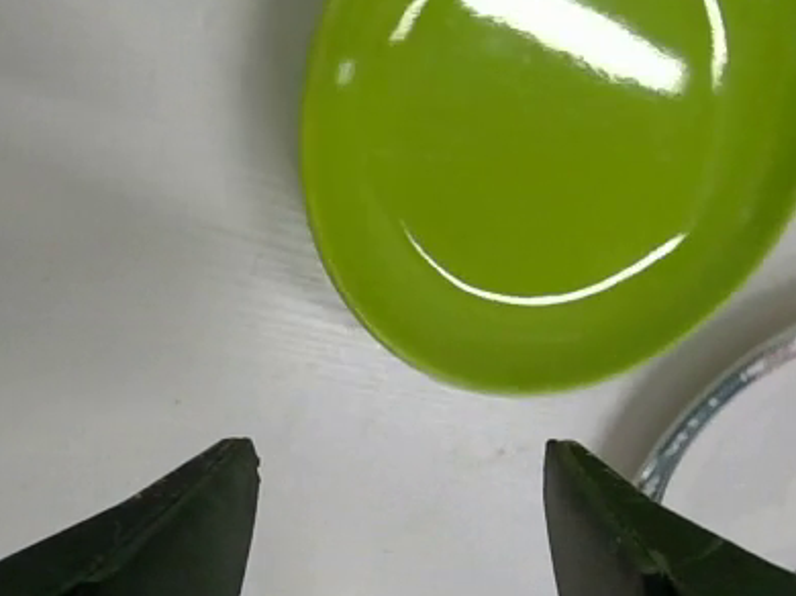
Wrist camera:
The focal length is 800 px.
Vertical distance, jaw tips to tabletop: 9.0cm.
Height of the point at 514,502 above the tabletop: 0.0cm.
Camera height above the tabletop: 20.3cm.
